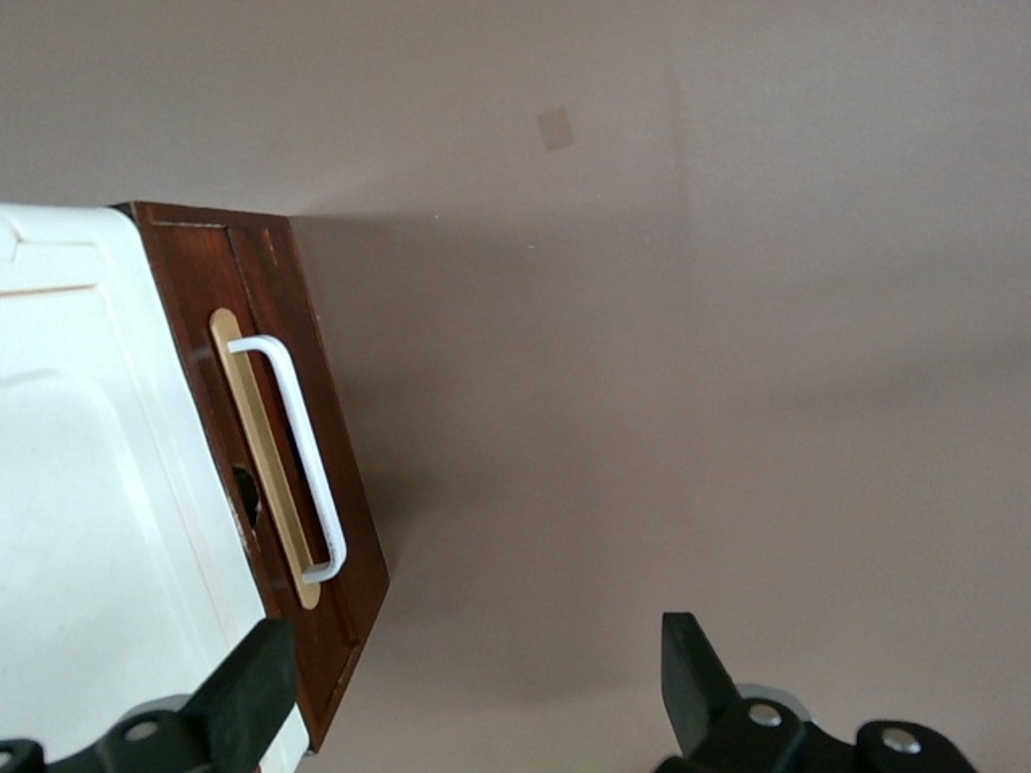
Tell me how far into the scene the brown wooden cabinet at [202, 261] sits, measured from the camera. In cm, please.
38 cm
